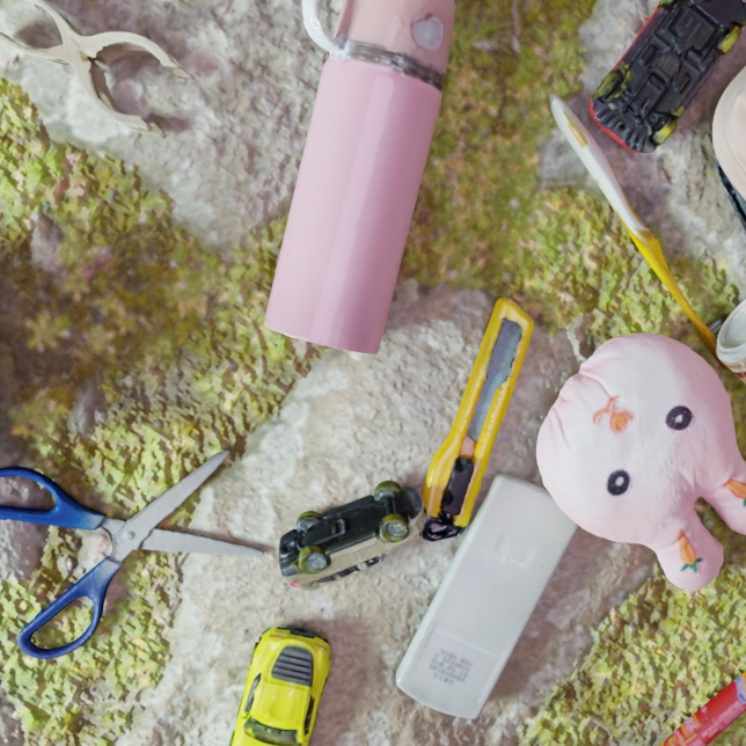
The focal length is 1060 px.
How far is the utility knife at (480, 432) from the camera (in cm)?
62.7
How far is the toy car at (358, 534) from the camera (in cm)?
61.9
